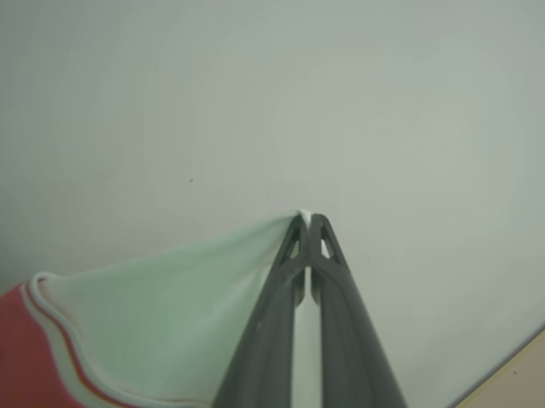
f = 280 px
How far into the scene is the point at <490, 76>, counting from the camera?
Maybe 30.8 cm.
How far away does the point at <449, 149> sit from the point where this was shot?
Close to 32.4 cm.
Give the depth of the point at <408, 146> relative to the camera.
I'd estimate 30.6 cm.
